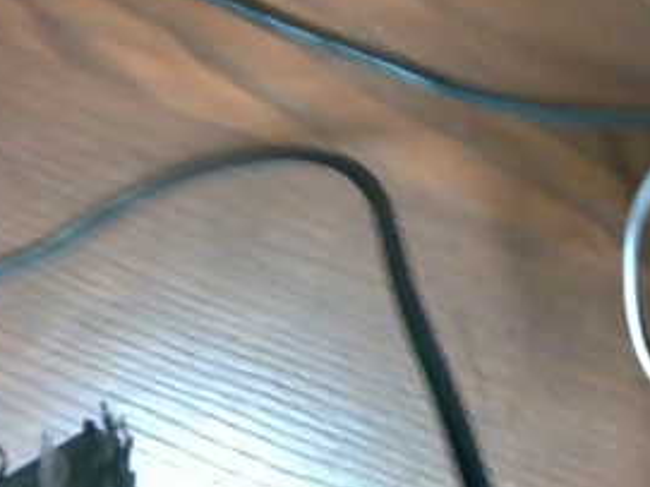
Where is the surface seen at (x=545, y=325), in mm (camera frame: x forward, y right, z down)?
(211, 62, 23)

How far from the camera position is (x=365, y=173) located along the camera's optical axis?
0.22 meters

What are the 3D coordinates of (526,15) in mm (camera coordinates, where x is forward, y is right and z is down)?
(217, 58, -66)

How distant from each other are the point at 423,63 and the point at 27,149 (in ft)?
0.39

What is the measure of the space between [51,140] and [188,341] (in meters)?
0.07

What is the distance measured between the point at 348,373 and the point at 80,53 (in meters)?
0.12

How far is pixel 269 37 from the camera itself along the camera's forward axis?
23.1 centimetres

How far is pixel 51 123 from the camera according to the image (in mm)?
242

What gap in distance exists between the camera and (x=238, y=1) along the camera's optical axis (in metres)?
0.23

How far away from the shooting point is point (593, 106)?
21.2 cm

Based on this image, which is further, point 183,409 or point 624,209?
point 183,409

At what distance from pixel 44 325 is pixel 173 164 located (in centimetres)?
5.9

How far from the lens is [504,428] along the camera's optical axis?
21.2 cm

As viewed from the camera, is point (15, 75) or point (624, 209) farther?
point (15, 75)

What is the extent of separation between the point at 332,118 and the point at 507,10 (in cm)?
5.9

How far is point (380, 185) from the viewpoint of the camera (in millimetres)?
222

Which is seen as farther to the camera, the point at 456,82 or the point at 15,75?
the point at 15,75

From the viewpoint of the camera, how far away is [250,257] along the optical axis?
0.23 meters

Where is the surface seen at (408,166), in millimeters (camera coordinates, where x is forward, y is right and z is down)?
(221, 24, -22)

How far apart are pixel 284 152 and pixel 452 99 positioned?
0.165ft

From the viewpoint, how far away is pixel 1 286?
0.24m
